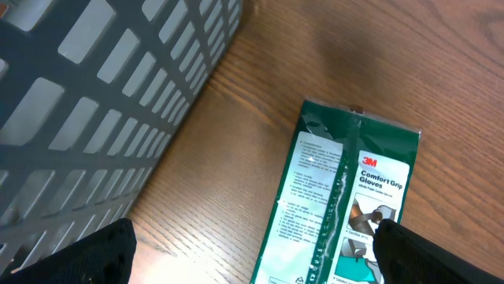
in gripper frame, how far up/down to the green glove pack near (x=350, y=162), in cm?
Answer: The gripper should go 7.0 cm down.
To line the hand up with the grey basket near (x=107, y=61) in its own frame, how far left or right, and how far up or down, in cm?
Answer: You'd move 6.4 cm to the left and 5.5 cm up.
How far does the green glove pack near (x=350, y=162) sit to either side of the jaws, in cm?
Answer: It's 10.6 cm to the right.
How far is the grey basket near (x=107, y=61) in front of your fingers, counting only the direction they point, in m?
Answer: Roughly 0.045 m ahead of the tips.
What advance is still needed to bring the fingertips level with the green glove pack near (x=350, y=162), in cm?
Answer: Looks like 17.1 cm.
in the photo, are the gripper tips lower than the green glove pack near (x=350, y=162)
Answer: Yes.
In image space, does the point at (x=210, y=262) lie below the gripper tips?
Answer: Yes.
